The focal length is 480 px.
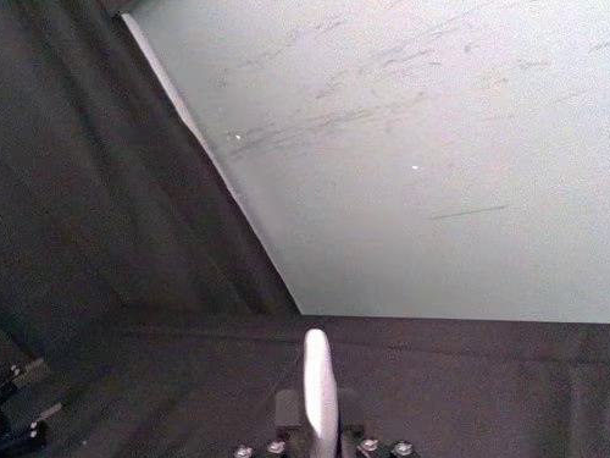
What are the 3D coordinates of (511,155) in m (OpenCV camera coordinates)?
(0.272, -0.096, 0.641)

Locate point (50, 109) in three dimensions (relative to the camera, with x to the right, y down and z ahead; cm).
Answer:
(-43.6, -20.5, 80.0)

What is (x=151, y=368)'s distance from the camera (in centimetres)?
62.4

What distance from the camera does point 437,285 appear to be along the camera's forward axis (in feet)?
2.788

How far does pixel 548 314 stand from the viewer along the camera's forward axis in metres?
0.762

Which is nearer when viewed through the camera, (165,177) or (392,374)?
(392,374)

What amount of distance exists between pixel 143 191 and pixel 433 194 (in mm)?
528

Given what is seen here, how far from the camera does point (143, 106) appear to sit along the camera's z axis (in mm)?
872

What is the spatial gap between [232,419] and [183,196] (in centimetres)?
54.9

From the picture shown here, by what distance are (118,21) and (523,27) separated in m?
0.660

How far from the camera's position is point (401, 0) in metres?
0.595

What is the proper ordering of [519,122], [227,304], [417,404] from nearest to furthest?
1. [417,404]
2. [519,122]
3. [227,304]

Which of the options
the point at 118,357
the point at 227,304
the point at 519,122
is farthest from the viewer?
the point at 227,304

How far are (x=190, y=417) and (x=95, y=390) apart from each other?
0.209 meters

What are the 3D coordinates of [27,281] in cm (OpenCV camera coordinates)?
(-47.9, 9.1, 80.6)

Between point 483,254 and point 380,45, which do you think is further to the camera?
point 483,254

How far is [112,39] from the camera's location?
81.8 centimetres

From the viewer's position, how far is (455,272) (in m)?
0.811

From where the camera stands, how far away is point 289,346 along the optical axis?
53.3 cm

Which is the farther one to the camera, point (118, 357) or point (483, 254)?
point (483, 254)

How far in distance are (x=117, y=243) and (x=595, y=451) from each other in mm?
795

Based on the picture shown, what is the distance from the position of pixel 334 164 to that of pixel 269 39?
0.223 meters

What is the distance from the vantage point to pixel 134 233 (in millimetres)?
900
